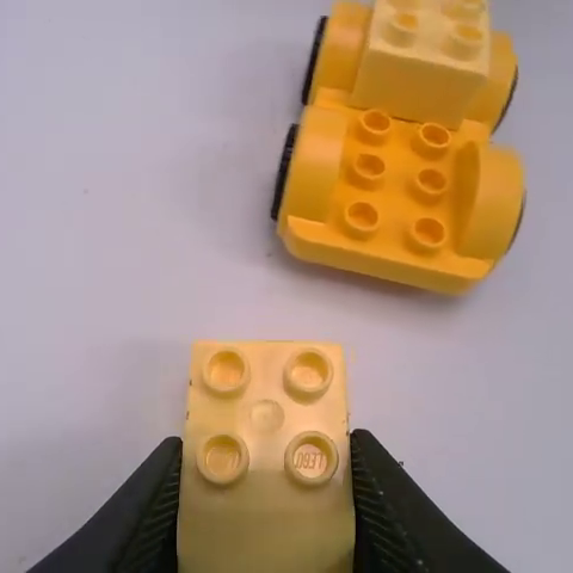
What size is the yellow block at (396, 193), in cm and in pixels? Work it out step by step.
Real span: about 5.5 cm
Edges: (289, 169), (518, 220)
Apparent span = sqrt((518 - 289)^2 + (220 - 169)^2) = 235 px
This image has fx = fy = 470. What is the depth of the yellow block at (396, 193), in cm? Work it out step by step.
Depth = focal length * real span / apparent span = 470 * 5.5 / 235 = 11.0 cm
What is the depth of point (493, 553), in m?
0.103
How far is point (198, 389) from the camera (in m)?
0.094
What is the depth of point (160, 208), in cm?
13.6
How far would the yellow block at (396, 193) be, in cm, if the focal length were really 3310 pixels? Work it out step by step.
Depth = focal length * real span / apparent span = 3310 * 5.5 / 235 = 77.5 cm
